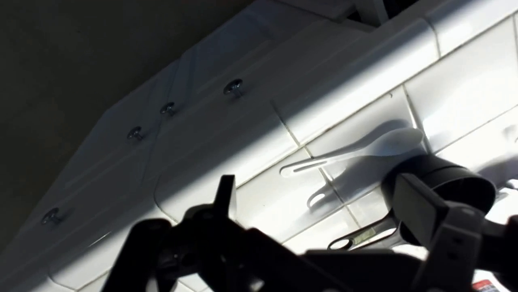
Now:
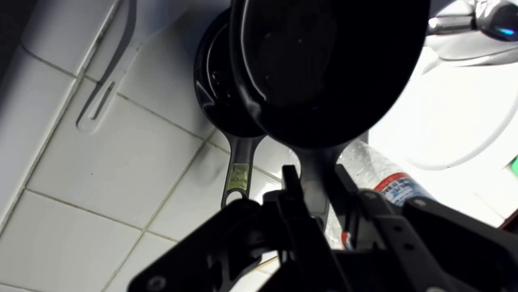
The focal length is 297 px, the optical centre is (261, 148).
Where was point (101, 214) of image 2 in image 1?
hidden
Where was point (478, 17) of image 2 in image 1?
out of view
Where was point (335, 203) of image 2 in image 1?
on the gripper
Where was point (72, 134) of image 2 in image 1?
[271, 177]
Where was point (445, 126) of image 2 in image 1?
hidden
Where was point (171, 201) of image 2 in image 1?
[296, 237]
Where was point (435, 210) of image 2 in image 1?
on the gripper
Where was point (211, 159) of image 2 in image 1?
[340, 218]
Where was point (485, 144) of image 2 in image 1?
hidden
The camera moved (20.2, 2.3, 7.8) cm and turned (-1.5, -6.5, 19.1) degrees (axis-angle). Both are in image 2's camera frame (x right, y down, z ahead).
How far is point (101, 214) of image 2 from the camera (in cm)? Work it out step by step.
Match in image 1: hidden, so can't triangulate
Estimated depth ≈ 27.3 cm
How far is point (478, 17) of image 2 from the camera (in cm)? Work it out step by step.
Match in image 1: out of view, so can't triangulate
Estimated depth ≈ 23.8 cm
